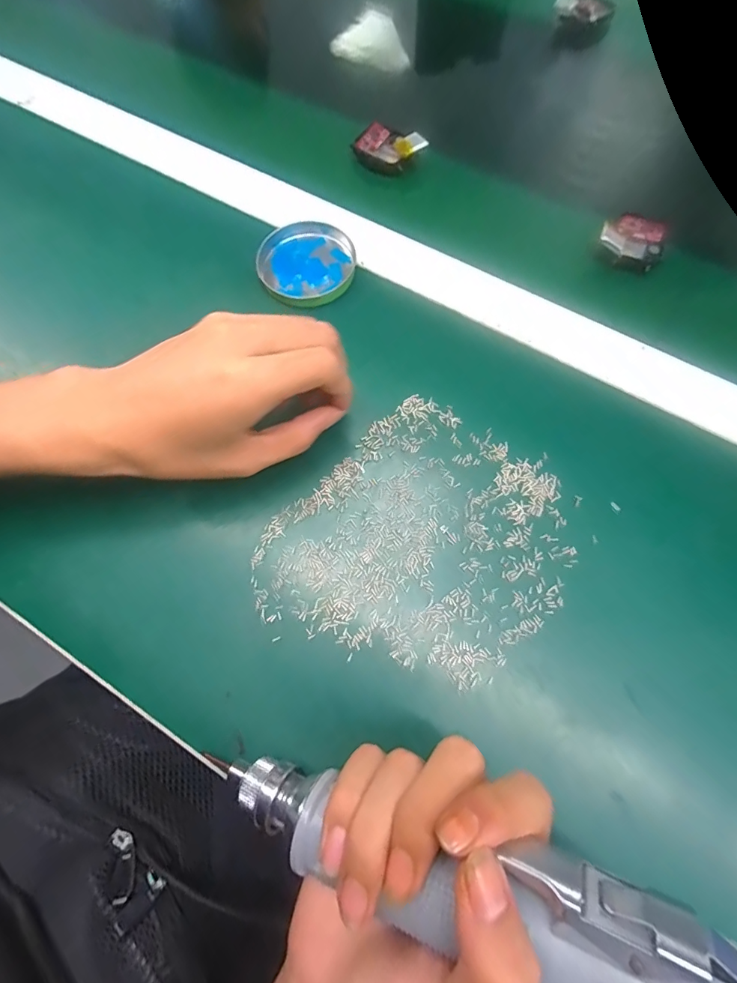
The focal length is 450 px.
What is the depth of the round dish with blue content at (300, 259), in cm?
30.8
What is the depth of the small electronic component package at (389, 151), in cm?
35.5
